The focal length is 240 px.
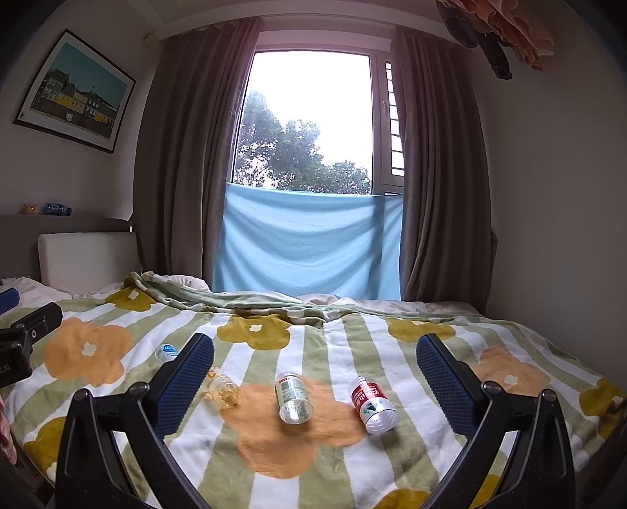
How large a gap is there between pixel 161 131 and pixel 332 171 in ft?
3.505

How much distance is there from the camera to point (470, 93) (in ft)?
3.329

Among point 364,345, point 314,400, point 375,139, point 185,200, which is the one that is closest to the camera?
point 314,400

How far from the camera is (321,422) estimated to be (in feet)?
1.247

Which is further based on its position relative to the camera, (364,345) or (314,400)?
(364,345)

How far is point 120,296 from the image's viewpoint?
2.365 ft

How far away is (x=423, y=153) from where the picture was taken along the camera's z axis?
1.115 meters

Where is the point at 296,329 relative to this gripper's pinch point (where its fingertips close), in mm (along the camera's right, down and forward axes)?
(-61, 168, 653)

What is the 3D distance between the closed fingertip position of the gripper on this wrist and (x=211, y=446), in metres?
0.339

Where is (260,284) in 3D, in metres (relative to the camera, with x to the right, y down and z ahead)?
(-0.307, 0.098, 1.370)

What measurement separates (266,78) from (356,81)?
1.997 ft

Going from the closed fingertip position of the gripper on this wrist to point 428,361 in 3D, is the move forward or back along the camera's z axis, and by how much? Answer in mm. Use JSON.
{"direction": "back", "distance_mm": 31}

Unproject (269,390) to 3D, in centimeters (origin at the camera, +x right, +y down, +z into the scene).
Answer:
(-9.9, 27.1, 47.9)

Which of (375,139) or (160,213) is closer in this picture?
(160,213)

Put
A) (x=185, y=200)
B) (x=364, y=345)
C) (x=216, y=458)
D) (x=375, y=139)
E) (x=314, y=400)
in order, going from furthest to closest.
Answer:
(x=375, y=139)
(x=185, y=200)
(x=364, y=345)
(x=314, y=400)
(x=216, y=458)

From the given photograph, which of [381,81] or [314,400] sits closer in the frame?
[314,400]

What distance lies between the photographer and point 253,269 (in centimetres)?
136.4

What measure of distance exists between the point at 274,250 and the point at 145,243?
2.502 feet

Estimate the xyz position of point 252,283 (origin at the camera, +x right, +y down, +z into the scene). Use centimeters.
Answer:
(-35.9, 9.4, 137.0)

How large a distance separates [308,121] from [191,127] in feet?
2.306

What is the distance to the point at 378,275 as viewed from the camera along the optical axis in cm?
139.5

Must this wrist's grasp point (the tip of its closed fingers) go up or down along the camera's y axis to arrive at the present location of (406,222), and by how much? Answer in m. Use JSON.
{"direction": "up", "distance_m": 0.276}

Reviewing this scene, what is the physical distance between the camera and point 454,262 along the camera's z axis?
3.942 ft

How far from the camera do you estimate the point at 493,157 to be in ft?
3.322

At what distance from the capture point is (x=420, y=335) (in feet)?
2.308

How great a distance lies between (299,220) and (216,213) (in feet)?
1.531

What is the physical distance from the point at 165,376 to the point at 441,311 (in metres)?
1.200
